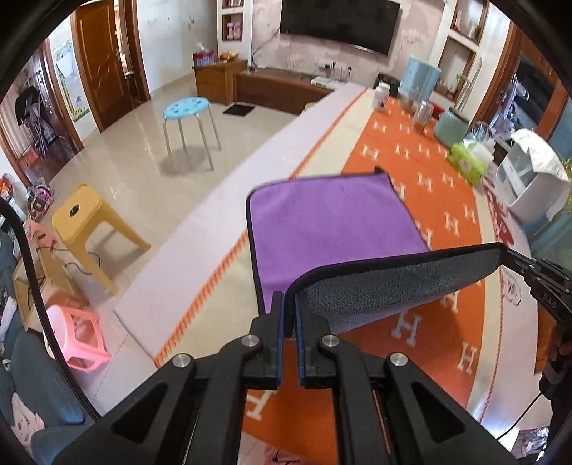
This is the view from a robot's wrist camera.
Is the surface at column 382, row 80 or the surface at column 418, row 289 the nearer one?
The surface at column 418, row 289

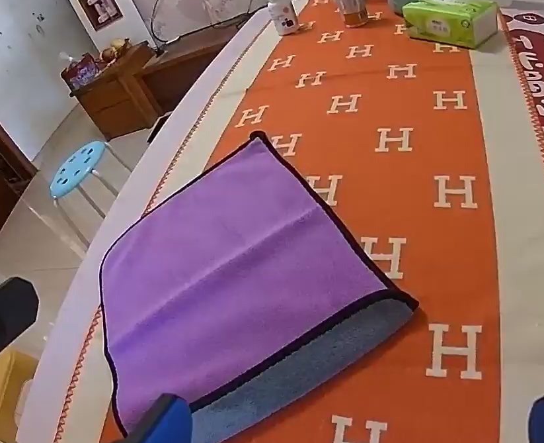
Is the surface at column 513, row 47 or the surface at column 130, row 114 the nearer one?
The surface at column 513, row 47

